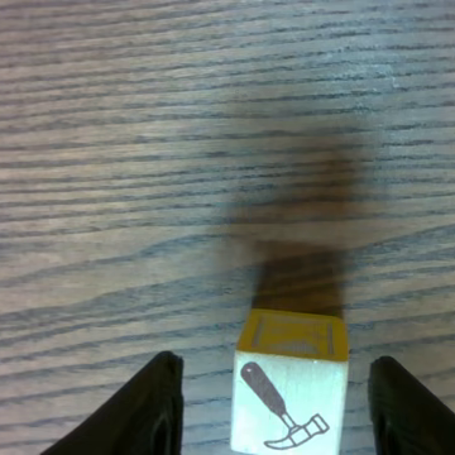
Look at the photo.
| the brown hammer at column 305, row 431 in-plane fingertip correction (metres; count right and up as positive) | +0.00, -0.02 |
| claw tip to the cream lettered block at column 290, row 373 distance (metres) | 0.01 |
